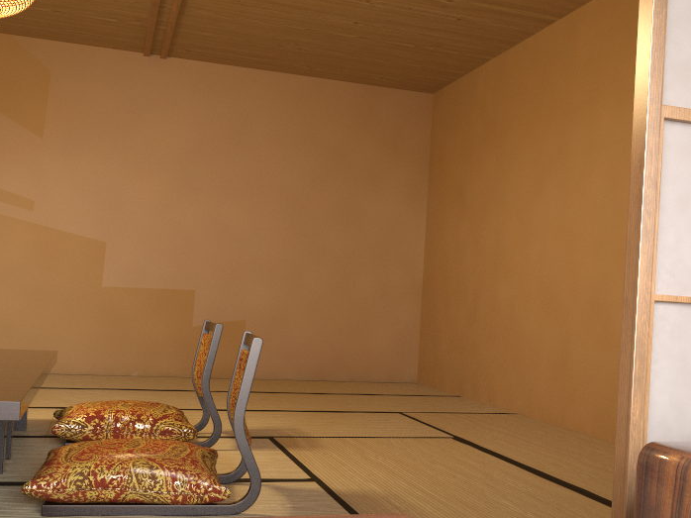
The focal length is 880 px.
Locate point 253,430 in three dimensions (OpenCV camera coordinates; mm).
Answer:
(-457, 858, 4402)

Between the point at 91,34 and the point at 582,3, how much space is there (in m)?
3.53

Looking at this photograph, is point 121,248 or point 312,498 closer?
point 312,498

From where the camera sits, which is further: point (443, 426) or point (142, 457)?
point (443, 426)

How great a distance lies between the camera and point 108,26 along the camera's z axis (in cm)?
636

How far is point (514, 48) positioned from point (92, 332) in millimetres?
3772

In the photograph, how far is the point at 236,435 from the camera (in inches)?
105

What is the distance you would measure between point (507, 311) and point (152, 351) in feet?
9.28

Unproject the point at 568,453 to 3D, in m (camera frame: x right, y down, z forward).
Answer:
(1.07, 0.93, 4.12)

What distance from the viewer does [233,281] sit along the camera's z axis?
23.4 ft

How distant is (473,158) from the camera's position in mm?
6641

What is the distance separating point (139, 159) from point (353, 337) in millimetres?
2223

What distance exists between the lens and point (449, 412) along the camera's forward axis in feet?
18.1

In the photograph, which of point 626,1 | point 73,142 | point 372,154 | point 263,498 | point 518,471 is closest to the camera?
point 263,498

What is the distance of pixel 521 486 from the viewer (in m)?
3.28

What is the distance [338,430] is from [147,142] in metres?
3.38

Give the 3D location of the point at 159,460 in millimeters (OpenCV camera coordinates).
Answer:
(-566, 615, 2704)

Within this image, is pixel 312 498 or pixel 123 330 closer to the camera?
pixel 312 498

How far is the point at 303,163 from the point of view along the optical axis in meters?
7.30

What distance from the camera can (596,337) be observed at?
15.6ft

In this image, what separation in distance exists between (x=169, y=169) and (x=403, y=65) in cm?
199

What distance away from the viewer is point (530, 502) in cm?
301

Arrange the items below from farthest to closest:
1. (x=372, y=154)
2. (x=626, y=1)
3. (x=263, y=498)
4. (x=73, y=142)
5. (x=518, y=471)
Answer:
(x=372, y=154)
(x=73, y=142)
(x=626, y=1)
(x=518, y=471)
(x=263, y=498)
